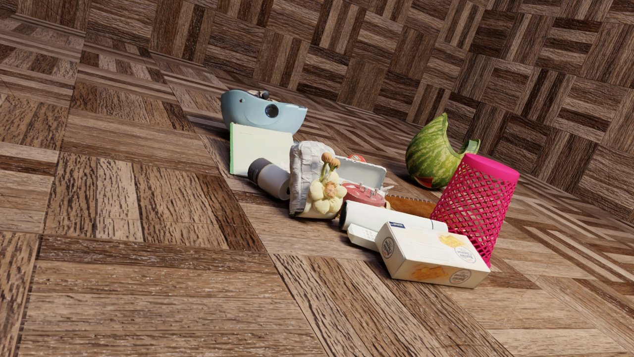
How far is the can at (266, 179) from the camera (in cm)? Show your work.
Opposite edges: (248, 167), (289, 191)
Physical size ≈ 10.9 cm
Apparent size = sqrt((289 - 248)^2 + (191 - 167)^2) = 48 px
Focal length ≈ 450 px
Distance = focal length * physical size / apparent size = 450 * 10.9 / 48 = 102.2 cm
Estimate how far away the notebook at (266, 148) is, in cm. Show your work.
Opposite edges: (230, 144), (294, 144)
Physical size ≈ 17.1 cm
Apparent size = 294 - 230 = 64 px
Distance = focal length * physical size / apparent size = 450 * 17.1 / 64 = 120.2 cm
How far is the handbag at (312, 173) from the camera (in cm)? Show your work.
Opposite edges: (317, 141), (317, 218)
Physical size ≈ 16.5 cm
Apparent size = 218 - 141 = 77 px
Distance = focal length * physical size / apparent size = 450 * 16.5 / 77 = 96.4 cm
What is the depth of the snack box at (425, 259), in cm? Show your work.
Opposite edges: (378, 250), (490, 269)
Physical size ≈ 22.4 cm
Apparent size = sqrt((490 - 378)^2 + (269 - 250)^2) = 114 px
Distance = focal length * physical size / apparent size = 450 * 22.4 / 114 = 88.4 cm
